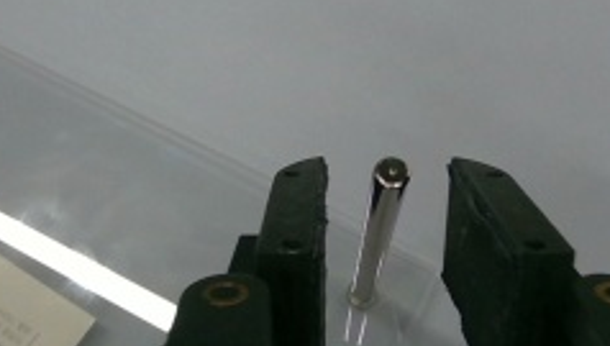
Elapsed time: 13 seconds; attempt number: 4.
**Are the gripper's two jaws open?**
Yes, they are open.

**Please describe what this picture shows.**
Two dark gripper jaws are positioned on either side of an upright, shiny metal pin that stands near the corner of a clear panel on a grey surface.

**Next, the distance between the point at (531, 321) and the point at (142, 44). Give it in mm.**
152

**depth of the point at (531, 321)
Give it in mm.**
73

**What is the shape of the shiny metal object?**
A slender cylinder.

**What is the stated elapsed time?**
The stated elapsed time is 13 seconds.

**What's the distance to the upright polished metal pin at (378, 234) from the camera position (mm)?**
96

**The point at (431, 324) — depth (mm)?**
143

